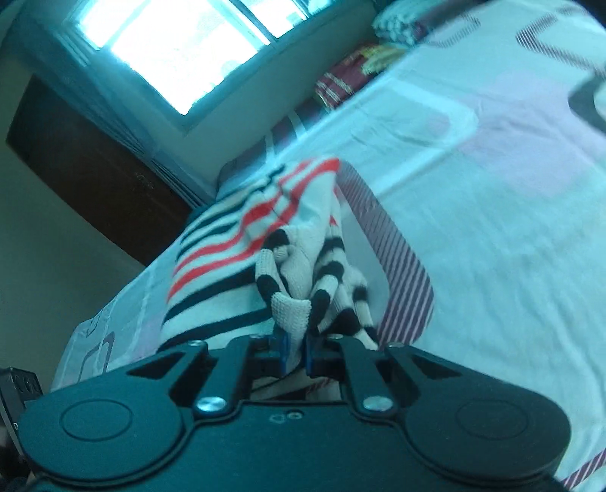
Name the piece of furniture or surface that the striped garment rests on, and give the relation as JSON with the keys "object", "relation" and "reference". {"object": "striped garment", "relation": "on", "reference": "bed"}
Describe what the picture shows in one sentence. A dark gripper grasps a white knit garment with black and red stripes on a bed with a patterned sheet, with a bright window in the background.
How far is the dark wooden cabinet located at (87, 174) from me, looking through this camera (inches)? 67.5
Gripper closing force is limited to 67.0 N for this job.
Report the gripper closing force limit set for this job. 67.0 N
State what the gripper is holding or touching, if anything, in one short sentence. The gripper is holding part of a striped knit garment between its jaws.
